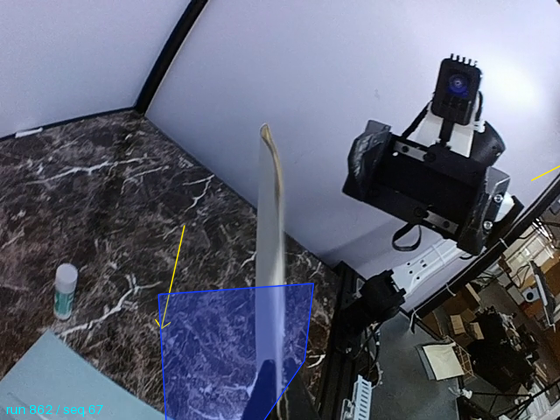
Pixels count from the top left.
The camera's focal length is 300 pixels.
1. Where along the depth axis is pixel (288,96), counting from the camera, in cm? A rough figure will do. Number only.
68
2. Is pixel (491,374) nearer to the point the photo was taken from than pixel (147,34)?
No.
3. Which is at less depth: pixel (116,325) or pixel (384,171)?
pixel (384,171)
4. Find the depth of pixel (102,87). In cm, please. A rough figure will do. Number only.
59
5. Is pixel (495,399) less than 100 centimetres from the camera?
No.
